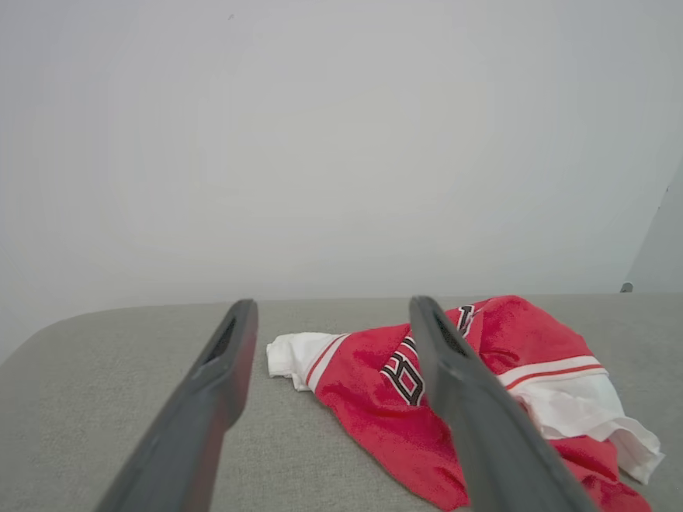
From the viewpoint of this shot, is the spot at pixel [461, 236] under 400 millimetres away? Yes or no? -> No
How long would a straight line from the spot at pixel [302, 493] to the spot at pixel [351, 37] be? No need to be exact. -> About 515 millimetres
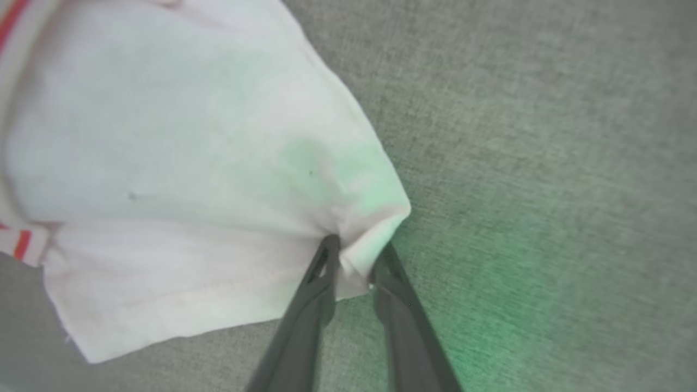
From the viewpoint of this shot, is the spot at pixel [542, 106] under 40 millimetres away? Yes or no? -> No
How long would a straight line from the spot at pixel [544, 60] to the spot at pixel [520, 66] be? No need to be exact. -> About 6 millimetres
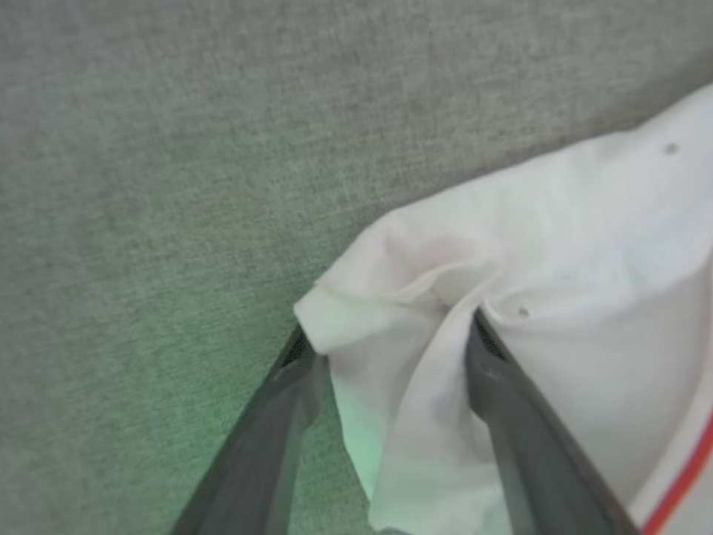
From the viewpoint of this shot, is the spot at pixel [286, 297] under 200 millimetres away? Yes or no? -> Yes
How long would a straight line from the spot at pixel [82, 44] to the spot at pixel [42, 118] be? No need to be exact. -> About 23 millimetres
